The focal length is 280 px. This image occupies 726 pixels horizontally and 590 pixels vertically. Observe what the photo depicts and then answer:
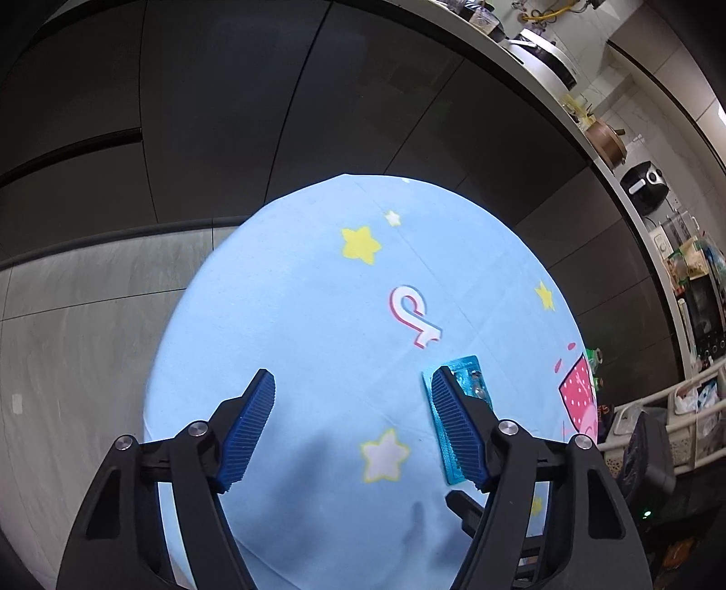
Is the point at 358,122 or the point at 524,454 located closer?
the point at 524,454

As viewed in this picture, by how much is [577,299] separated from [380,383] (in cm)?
146.1

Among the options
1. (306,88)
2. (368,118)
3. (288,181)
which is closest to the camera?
(306,88)

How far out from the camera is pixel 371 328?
0.206 metres

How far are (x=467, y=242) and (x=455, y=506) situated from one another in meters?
0.268

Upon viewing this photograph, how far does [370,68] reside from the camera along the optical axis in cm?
43.7

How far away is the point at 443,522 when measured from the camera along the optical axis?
0.161 m

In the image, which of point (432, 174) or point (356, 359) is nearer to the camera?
point (356, 359)

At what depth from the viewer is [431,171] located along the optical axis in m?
0.829

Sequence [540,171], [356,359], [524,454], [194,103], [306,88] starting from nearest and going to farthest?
[524,454] < [356,359] < [194,103] < [306,88] < [540,171]

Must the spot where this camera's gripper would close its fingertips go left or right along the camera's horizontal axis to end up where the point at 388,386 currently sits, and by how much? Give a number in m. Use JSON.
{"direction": "right", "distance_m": 0.023}

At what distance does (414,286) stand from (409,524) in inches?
7.70

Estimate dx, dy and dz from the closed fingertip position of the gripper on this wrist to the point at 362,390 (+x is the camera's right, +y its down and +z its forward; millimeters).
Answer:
(4, 23, 54)

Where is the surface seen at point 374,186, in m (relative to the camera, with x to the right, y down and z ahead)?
(0.019, -0.124, 0.274)

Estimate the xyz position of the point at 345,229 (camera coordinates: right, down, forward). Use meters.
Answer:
(-0.009, -0.065, 0.234)

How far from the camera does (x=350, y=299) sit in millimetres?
209

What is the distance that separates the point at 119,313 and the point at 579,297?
1.900 m

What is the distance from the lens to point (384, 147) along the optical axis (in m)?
0.686

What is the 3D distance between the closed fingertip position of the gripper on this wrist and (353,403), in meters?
0.056

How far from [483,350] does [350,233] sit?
0.542 feet

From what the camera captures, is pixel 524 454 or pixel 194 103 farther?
pixel 194 103

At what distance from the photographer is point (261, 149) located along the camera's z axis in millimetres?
577

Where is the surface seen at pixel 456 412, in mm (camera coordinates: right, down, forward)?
(35, 38, 89)

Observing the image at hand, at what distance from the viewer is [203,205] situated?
2.226 ft

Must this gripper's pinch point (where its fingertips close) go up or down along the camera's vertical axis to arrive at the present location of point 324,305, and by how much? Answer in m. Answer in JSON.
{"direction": "up", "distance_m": 0.035}

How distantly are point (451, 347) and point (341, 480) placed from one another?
14.1 centimetres

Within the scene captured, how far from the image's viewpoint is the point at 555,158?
0.840 meters
